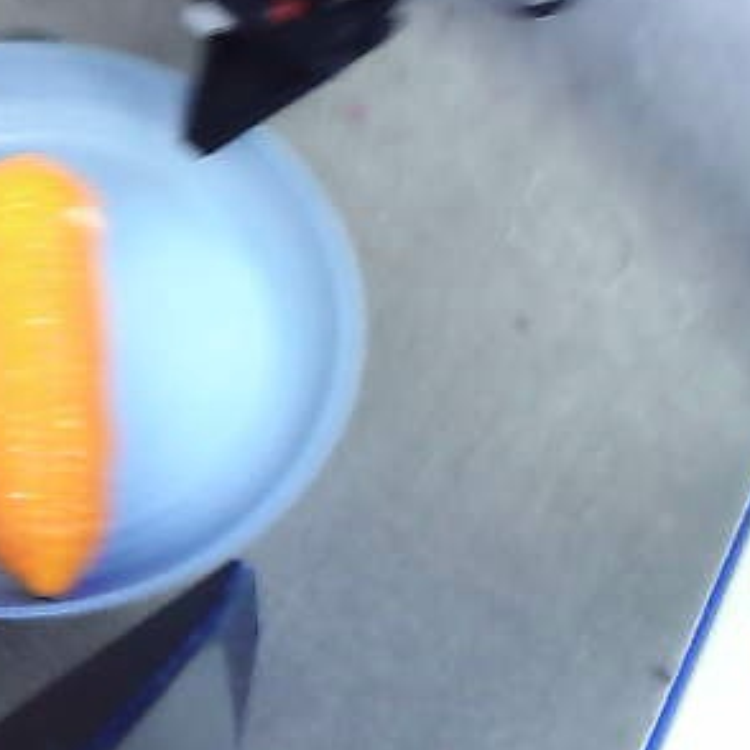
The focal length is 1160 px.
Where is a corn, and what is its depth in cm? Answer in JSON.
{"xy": [29, 363], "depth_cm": 40.2}
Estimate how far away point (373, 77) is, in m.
0.589
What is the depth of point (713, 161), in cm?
62.7
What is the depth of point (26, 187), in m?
0.435
